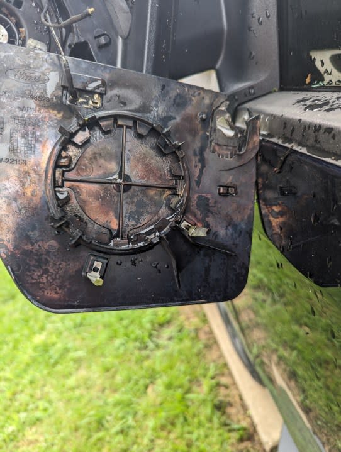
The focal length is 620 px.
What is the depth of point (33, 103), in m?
0.403
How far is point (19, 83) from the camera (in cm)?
40.0
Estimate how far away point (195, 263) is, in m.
0.441
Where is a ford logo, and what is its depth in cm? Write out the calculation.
Position in the image: (27, 76)
Edges: (5, 72), (48, 80)
Span in the image = √((48 − 5)² + (80 − 72)²) = 44 px
Physical span ≈ 2.8 cm
Depth = focal length × physical span ÷ span in the image = 620 × 2.8 ÷ 44 = 39.5 cm
